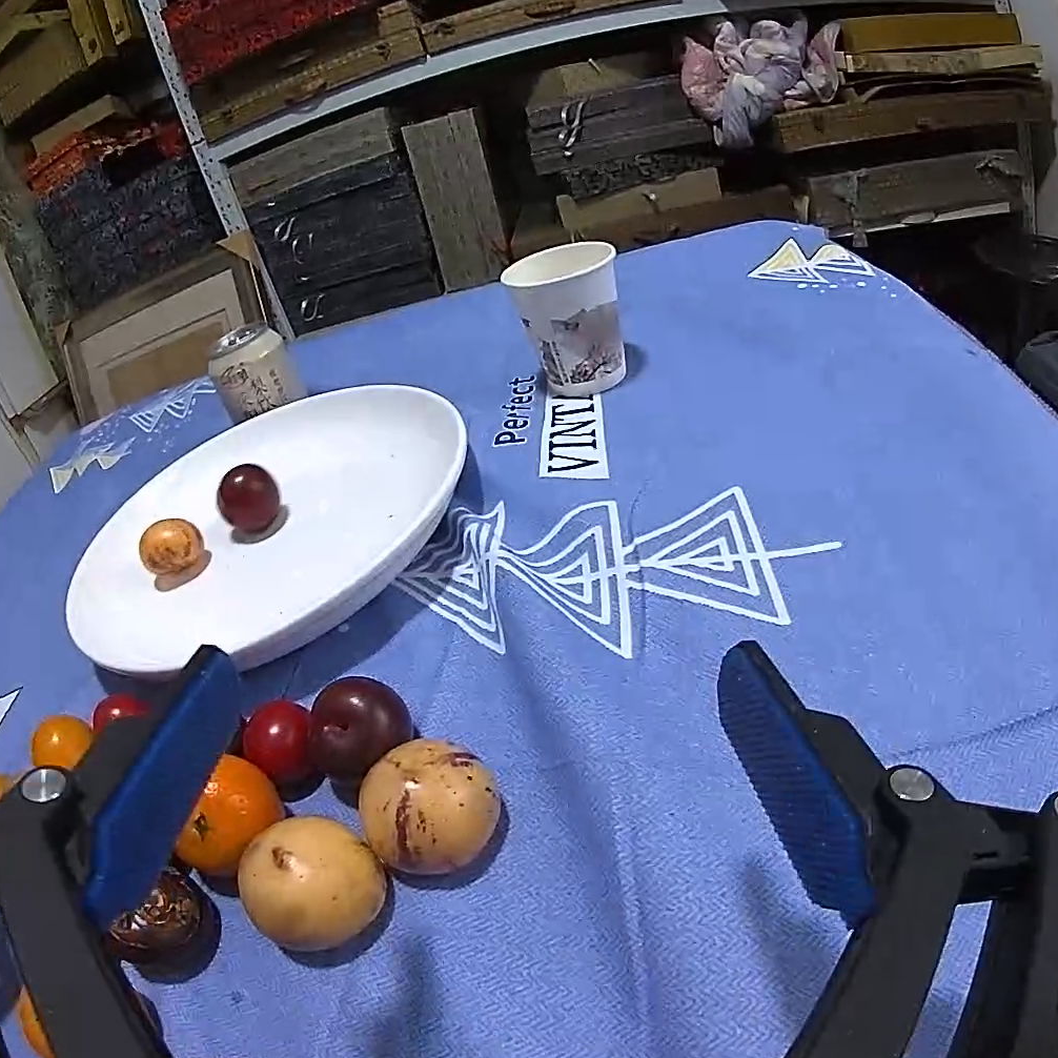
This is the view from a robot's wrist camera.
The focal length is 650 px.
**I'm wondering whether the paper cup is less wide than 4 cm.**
No

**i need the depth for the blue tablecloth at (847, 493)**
~25.8 cm

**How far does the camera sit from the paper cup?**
~37.8 cm

